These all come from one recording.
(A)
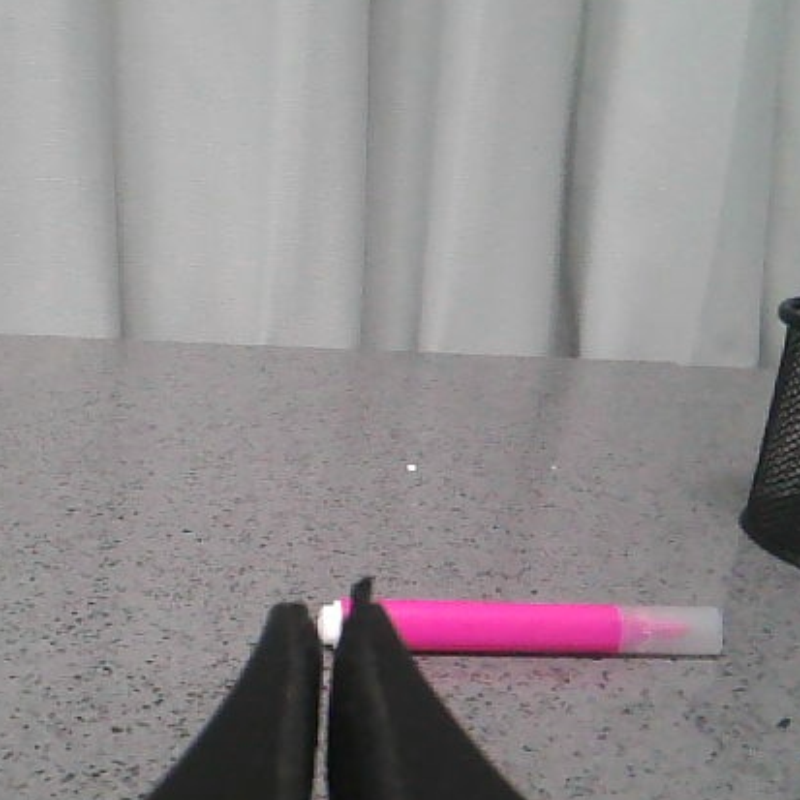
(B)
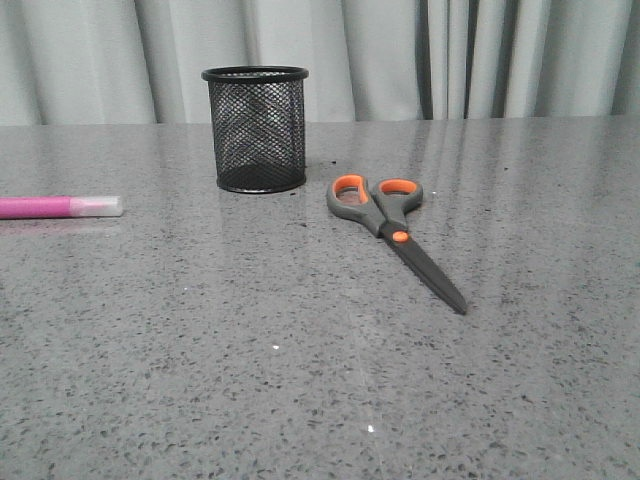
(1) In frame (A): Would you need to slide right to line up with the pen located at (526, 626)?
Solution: Yes
